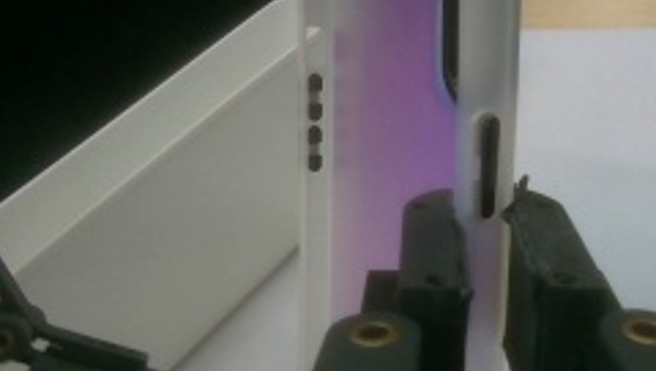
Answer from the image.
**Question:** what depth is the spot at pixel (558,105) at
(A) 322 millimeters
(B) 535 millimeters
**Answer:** A

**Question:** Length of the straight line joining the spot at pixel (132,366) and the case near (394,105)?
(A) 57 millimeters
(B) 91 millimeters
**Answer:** B

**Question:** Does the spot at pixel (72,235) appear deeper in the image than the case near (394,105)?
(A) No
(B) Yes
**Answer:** B

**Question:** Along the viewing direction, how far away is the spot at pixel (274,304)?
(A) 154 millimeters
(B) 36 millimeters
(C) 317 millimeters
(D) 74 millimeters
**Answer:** C

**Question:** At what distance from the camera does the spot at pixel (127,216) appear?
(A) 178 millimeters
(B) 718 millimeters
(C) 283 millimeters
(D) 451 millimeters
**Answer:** C

